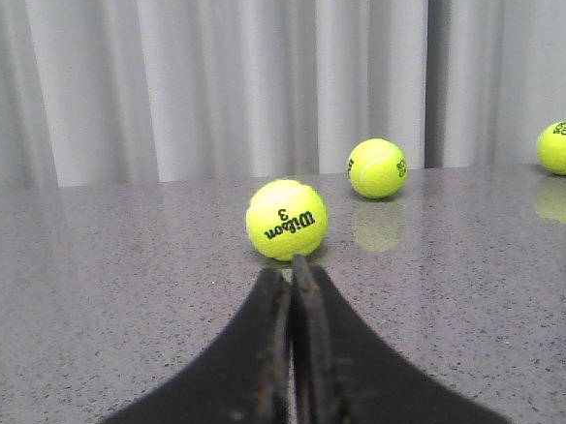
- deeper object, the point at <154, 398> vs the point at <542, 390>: the point at <542, 390>
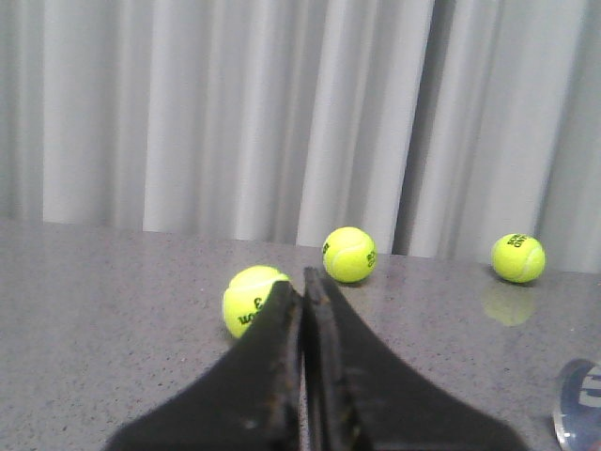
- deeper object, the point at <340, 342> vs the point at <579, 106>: the point at <579, 106>
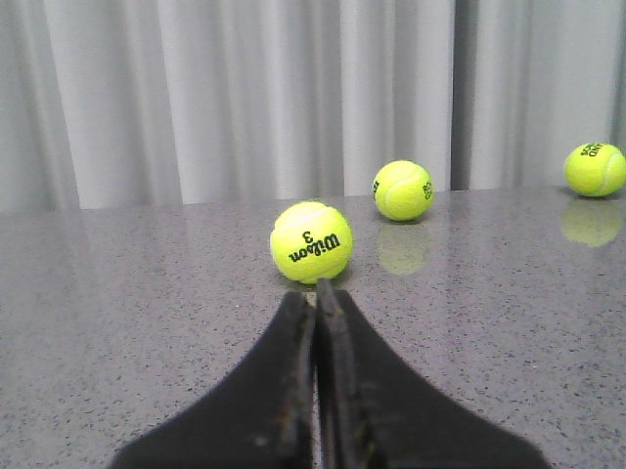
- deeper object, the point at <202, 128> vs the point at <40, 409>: the point at <202, 128>
